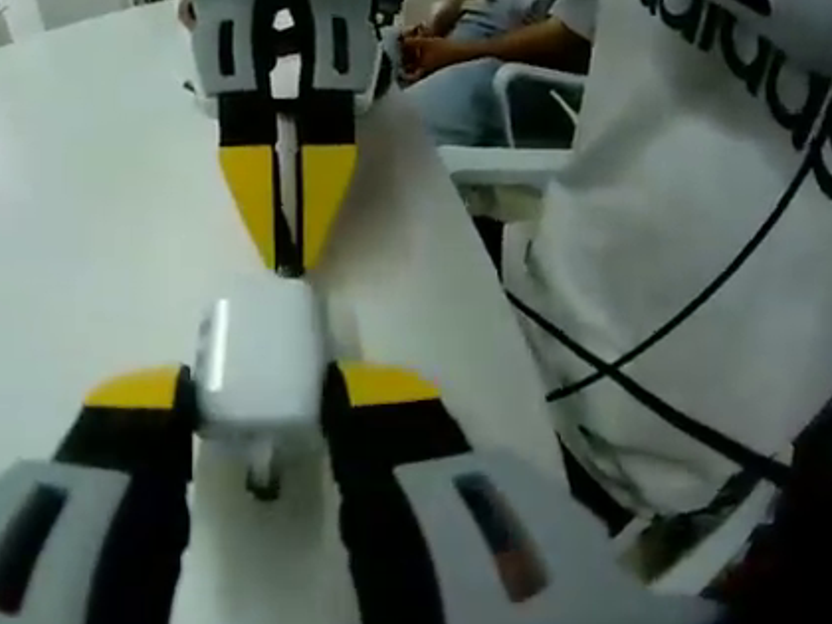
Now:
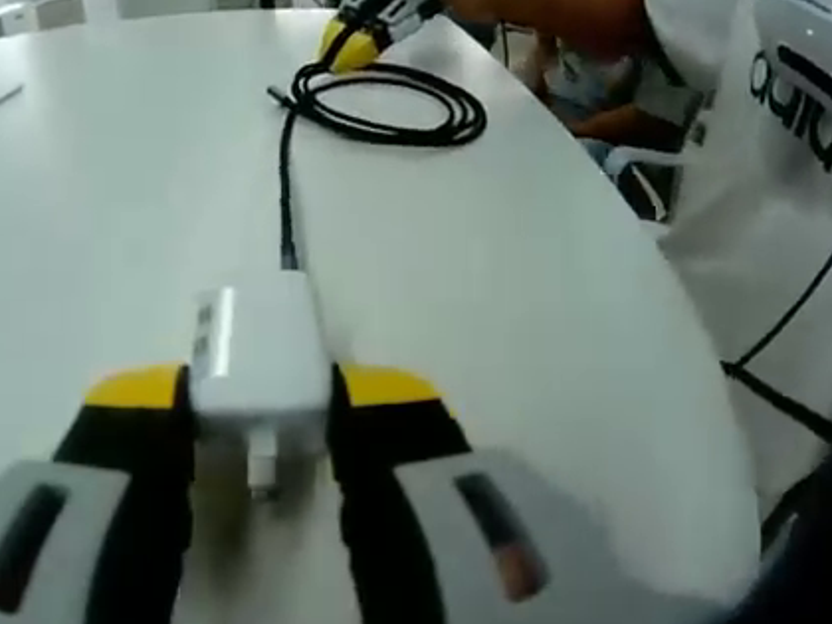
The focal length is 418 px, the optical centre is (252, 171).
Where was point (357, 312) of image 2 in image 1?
[99, 311]
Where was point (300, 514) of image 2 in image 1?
on the gripper
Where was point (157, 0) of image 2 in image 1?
[78, 2]
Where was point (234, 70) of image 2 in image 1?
[86, 83]
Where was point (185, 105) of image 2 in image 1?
[33, 131]
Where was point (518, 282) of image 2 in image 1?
[261, 271]
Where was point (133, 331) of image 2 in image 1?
out of view
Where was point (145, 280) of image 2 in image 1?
out of view
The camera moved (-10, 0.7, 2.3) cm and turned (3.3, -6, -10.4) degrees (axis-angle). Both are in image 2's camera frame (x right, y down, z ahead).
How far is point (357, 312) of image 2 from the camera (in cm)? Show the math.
Same point in image 1: (99, 311)
Lens distortion: too large to triangulate
Estimated depth: about 14.8 cm
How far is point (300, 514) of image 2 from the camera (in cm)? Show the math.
Same point in image 1: it moves with the camera, so can't triangulate
Estimated depth: about 8.4 cm
